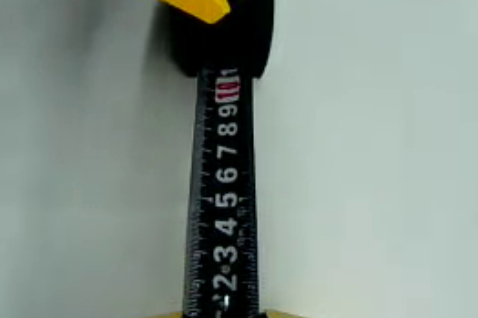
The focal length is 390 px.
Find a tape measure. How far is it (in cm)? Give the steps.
Position in the image: (223, 205)
Edges: (190, 207), (254, 207)
Span in the image = 254 - 190 = 64 px
Actual span ≈ 2.2 cm
Distance = focal length × actual span / span in the image = 390 × 2.2 / 64 = 13.4 cm
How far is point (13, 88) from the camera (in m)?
0.195
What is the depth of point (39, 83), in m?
0.195
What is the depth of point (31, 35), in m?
0.216
